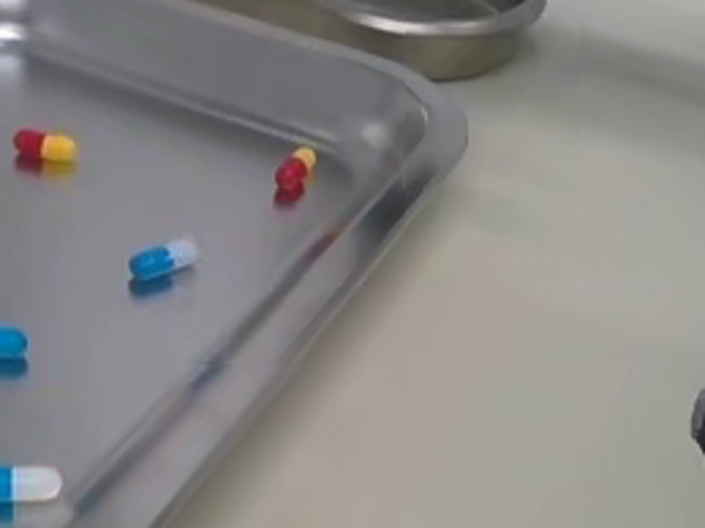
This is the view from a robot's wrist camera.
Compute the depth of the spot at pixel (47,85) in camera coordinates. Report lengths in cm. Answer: approximately 35.8 cm
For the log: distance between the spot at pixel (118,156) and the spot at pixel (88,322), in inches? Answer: approximately 3.3 in
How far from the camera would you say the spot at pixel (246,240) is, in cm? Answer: approximately 30.1 cm
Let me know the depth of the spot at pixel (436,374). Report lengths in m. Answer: approximately 0.265 m
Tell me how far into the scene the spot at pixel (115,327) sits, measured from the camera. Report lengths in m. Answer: approximately 0.263 m
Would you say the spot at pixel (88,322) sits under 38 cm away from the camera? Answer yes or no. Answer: yes
